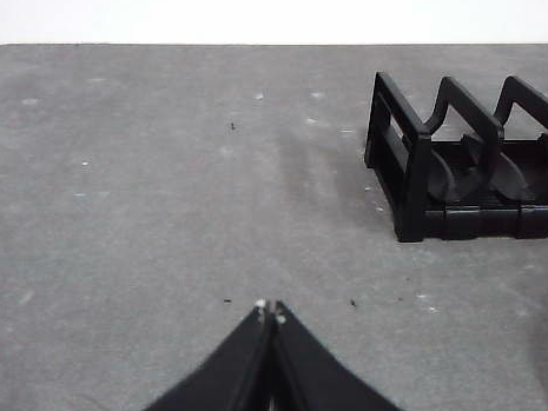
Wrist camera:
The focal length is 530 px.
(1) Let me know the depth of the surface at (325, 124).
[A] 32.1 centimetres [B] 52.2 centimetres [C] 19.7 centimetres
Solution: B
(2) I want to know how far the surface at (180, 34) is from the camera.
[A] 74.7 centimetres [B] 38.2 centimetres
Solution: A
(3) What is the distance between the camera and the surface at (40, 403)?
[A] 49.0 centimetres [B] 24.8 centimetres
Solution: B
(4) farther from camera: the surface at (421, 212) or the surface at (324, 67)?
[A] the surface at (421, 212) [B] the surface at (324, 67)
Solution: B
